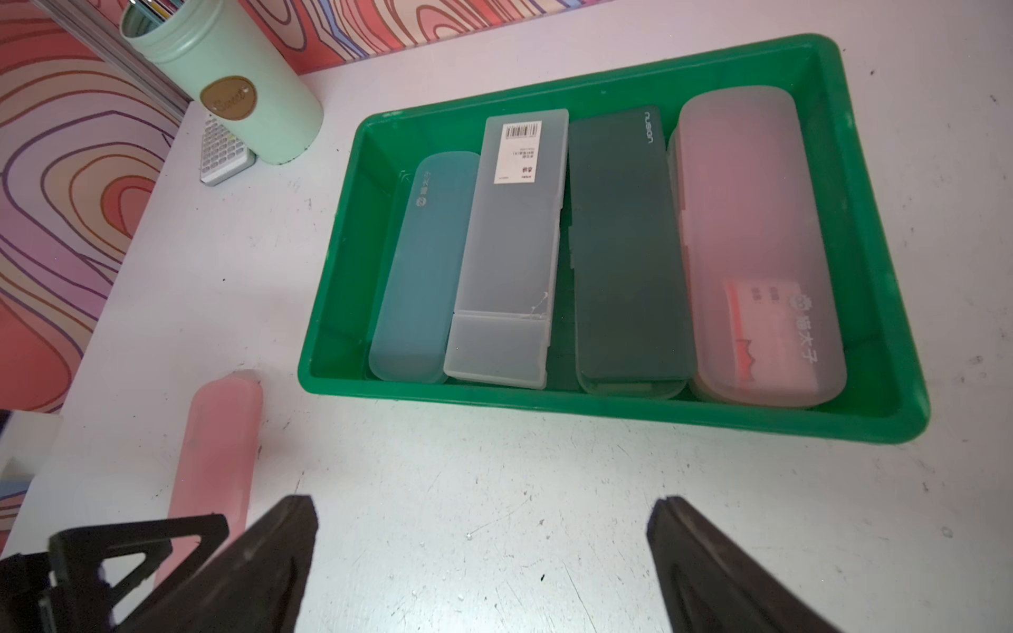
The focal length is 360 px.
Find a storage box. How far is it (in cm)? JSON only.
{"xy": [881, 407], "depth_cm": 18.2}
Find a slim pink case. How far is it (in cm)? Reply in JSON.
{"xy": [761, 295], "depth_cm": 22.1}
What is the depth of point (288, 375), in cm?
35.3
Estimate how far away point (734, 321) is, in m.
0.220
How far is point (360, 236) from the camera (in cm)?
33.7
